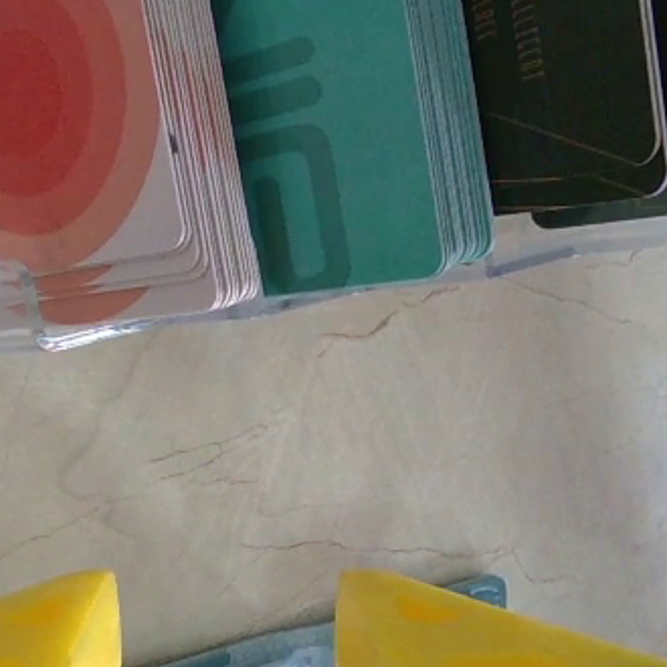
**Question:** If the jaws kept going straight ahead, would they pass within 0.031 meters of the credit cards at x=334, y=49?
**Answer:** Nope.

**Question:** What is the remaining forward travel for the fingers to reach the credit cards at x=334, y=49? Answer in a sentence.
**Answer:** I'd say 0.043 meters.

